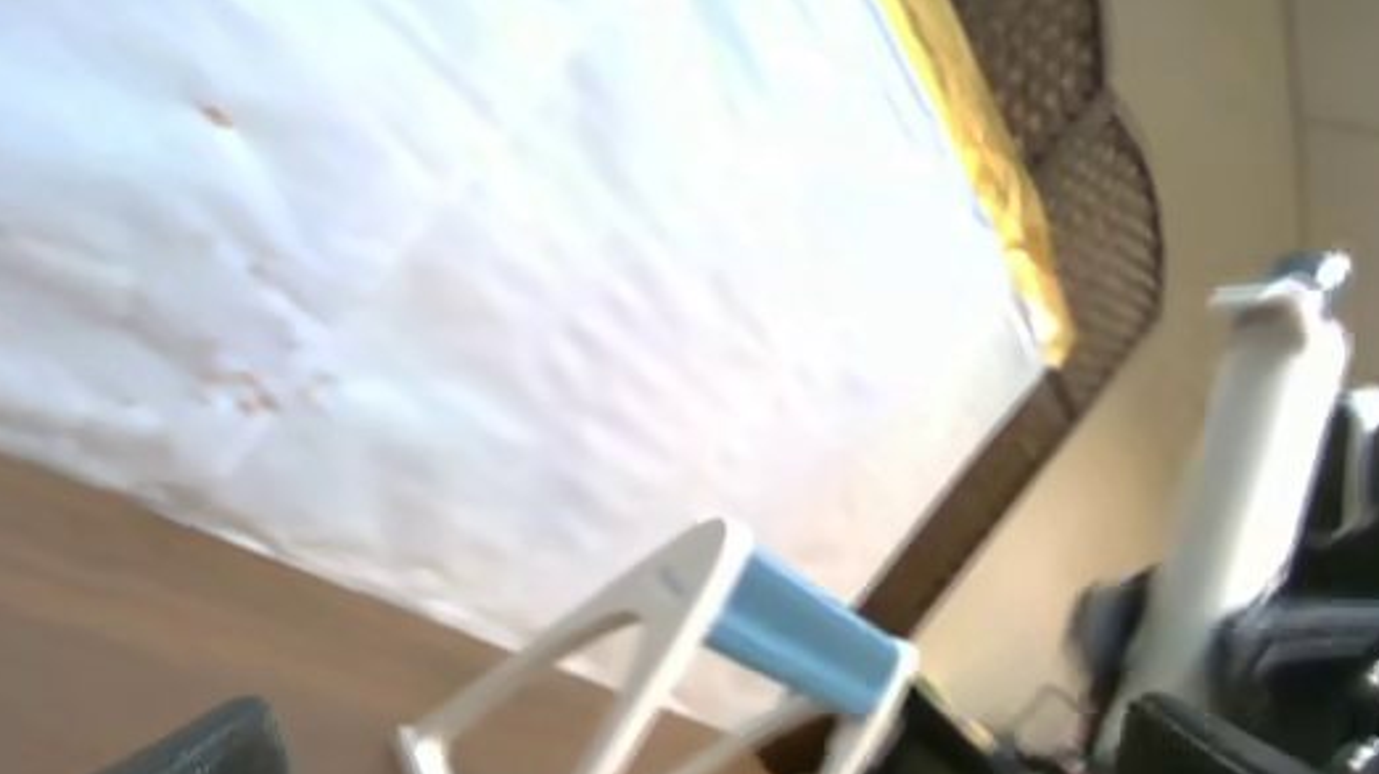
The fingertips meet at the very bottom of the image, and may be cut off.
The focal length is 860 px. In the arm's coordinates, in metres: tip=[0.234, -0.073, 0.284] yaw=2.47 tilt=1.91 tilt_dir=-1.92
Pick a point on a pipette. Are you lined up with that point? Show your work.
Pipette: pixel (1258, 484)
Going straight down, the gripper lands: below the picture
Offset right in the picture ~ 0.102 m
Offset up in the picture ~ 0.159 m
Picture right, in the arm's axes = (cos(yaw), sin(yaw)) = (cos(2.47), sin(2.47)) = (-0.783, 0.622)
Picture up, in the arm's axes = (-sin(yaw), cos(yaw)) = (-0.622, -0.783)
Move = offset right * picture right + offset up * picture up = 0.102 * (-0.783, 0.622) + 0.159 * (-0.622, -0.783) = (-0.179, -0.061) m
Target = tip + move = (0.234, -0.073) + (-0.179, -0.061) = (0.055, -0.134) m
Length of the move = sqrt((-0.179)**2 + (-0.061)**2) = 0.189 m
Lined up (within 0.02 m)? 0.189 >= 0.02, so no
